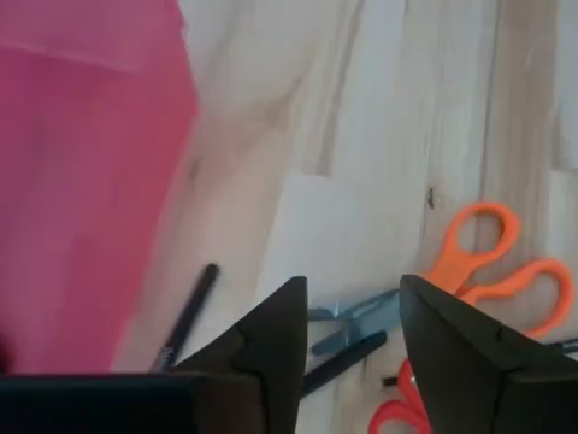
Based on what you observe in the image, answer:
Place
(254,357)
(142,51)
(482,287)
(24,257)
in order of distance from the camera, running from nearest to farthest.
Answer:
(254,357)
(482,287)
(24,257)
(142,51)

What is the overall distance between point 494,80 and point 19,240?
9.90 inches

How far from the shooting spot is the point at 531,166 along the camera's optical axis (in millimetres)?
186

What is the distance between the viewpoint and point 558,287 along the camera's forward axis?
168 mm

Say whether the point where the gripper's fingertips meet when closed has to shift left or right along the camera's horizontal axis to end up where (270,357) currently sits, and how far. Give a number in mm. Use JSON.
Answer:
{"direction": "left", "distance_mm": 23}

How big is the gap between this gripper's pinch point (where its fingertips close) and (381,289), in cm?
7.1

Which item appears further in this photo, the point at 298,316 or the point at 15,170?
the point at 15,170

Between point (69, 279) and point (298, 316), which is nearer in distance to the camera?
point (298, 316)

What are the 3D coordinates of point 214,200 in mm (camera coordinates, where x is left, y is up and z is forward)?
(35, 8, 193)

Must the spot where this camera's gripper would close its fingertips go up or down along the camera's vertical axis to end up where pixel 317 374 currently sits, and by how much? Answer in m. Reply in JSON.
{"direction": "down", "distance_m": 0.047}

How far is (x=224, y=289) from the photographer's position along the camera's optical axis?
0.591 ft

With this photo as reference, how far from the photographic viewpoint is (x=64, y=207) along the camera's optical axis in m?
0.20

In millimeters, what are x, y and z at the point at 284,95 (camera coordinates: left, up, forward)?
(2, 64, 207)

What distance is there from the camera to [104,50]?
21.9cm

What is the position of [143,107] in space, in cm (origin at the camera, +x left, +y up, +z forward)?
(7.4, 5.6, 20.9)

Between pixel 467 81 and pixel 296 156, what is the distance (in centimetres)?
10.2

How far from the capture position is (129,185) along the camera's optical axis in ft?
0.65

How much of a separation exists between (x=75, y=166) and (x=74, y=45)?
0.232 ft

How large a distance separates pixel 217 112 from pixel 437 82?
0.387 feet

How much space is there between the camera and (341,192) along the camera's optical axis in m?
0.19

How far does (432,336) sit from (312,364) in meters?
0.10

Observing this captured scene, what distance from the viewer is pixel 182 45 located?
219mm

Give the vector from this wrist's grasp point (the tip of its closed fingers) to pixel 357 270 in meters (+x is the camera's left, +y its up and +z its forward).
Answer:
(-0.012, -0.005, 0.070)

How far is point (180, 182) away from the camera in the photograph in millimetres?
197

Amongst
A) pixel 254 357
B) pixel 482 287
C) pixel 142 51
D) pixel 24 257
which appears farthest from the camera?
pixel 142 51

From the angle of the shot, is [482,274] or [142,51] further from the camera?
[142,51]

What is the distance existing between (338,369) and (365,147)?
106 mm
